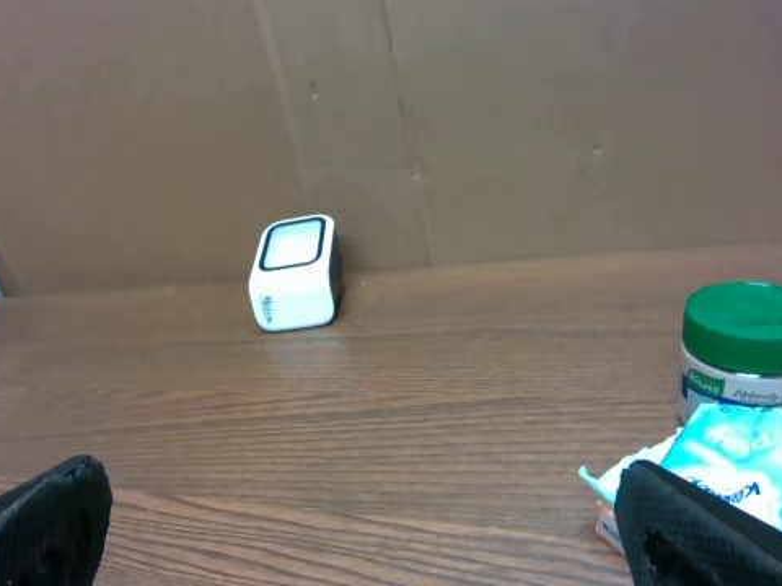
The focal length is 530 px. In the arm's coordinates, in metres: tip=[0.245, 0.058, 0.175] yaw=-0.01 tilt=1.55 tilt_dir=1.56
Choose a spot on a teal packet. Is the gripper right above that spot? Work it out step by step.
Teal packet: pixel (745, 464)
Where the gripper would land: below the image
Error right in the image ≈ 0.132 m
Error up in the image ≈ 0.089 m
Image right, in the arm's axes = (cos(yaw), sin(yaw)) = (cos(-0.01), sin(-0.01)) = (1.000, -0.010)
Image up, in the arm's axes = (-sin(yaw), cos(yaw)) = (0.010, 1.000)
Move = error right × image right + error up × image up = 0.132 × (1.000, -0.010) + 0.089 × (0.010, 1.000) = (0.133, 0.088) m
Goal = tip + move = (0.245, 0.058) + (0.133, 0.088) = (0.378, 0.146) m
Length of the move = √(0.133² + 0.088²) = 0.159 m
Lined up (within 0.02 m)? 0.159 ≥ 0.02, so no
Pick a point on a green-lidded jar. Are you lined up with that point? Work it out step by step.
Green-lidded jar: pixel (753, 345)
Where the gripper would land: below the image
Error right in the image ≈ 0.182 m
Error up in the image ≈ 0.164 m
Image right, in the arm's axes = (cos(yaw), sin(yaw)) = (cos(-0.01), sin(-0.01)) = (1.000, -0.010)
Image up, in the arm's axes = (-sin(yaw), cos(yaw)) = (0.010, 1.000)
Move = error right × image right + error up × image up = 0.182 × (1.000, -0.010) + 0.164 × (0.010, 1.000) = (0.184, 0.162) m
Goal = tip + move = (0.245, 0.058) + (0.184, 0.162) = (0.429, 0.220) m
Length of the move = √(0.184² + 0.162²) = 0.245 m
Lined up (within 0.02 m)? 0.245 ≥ 0.02, so no
